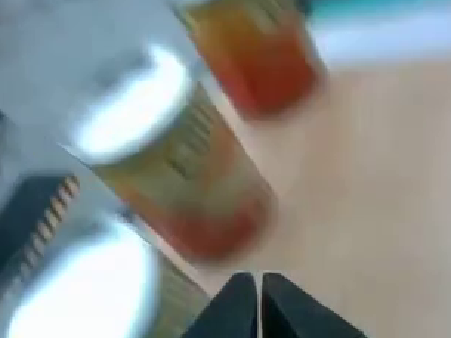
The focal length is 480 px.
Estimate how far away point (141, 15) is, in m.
2.869
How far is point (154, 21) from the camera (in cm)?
274.6
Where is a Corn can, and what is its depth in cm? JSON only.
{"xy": [153, 138], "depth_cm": 19.2}
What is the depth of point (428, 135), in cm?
24.3
